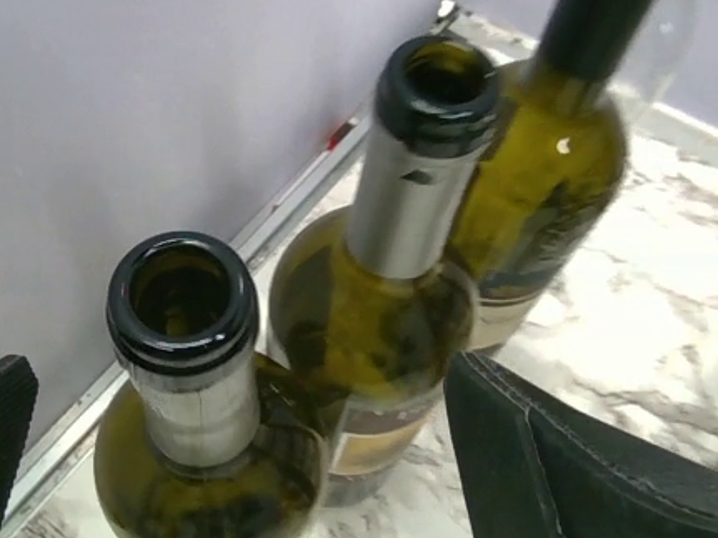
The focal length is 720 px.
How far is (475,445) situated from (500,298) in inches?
7.99

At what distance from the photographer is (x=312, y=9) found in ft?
1.417

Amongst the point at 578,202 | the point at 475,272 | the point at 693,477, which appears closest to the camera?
the point at 693,477

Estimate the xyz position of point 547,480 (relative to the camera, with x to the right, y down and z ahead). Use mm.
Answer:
(25, 29, 102)

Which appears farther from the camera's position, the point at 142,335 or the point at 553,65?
the point at 553,65

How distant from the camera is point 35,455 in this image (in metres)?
0.395

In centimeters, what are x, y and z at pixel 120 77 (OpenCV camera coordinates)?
(-10.4, -8.4, 30.5)

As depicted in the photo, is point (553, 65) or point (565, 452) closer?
point (565, 452)

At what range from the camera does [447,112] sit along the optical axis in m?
0.159

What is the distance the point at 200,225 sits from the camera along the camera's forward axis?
45.2 cm

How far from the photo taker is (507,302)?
337 millimetres

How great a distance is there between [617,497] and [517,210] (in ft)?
0.692

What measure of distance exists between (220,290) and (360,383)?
0.320ft

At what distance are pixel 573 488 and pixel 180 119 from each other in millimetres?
317

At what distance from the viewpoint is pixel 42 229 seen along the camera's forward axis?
312 millimetres

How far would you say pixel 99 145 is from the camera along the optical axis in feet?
1.041

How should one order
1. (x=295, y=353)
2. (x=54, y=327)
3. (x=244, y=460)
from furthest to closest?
(x=54, y=327) > (x=295, y=353) > (x=244, y=460)

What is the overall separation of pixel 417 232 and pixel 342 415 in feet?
0.295

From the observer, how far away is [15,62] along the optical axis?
0.814ft

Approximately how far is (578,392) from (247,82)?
0.269m

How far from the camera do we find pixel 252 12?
1.220 feet

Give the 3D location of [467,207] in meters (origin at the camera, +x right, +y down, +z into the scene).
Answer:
(0.042, -0.024, 0.294)

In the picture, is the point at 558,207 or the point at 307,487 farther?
the point at 558,207
